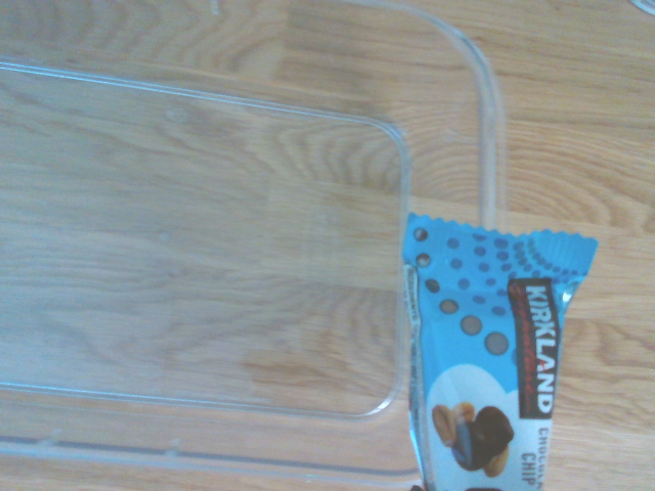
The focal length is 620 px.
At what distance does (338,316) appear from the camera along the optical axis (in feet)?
0.962

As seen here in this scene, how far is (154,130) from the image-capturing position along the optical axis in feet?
0.985

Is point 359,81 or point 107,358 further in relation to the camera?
point 359,81

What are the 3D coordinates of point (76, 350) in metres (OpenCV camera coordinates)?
(-0.111, 0.049, 0.276)

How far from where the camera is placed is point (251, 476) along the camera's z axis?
275 mm

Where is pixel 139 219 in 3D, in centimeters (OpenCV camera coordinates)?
(-8.8, -0.9, 29.1)

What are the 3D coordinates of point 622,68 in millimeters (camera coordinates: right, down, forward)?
(160, -93, 340)

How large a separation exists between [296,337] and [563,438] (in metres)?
0.135

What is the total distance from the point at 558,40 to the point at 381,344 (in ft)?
0.628

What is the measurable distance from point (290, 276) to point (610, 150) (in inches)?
7.16

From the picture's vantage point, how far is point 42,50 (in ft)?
0.990

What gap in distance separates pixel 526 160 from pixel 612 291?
79 millimetres

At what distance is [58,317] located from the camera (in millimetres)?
279

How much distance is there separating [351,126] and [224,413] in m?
0.151

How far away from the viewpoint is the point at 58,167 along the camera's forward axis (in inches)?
11.60

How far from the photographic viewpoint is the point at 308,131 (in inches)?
12.25

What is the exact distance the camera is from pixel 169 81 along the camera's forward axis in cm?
30.6

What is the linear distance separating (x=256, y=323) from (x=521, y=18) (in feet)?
0.708

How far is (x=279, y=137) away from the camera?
308 mm
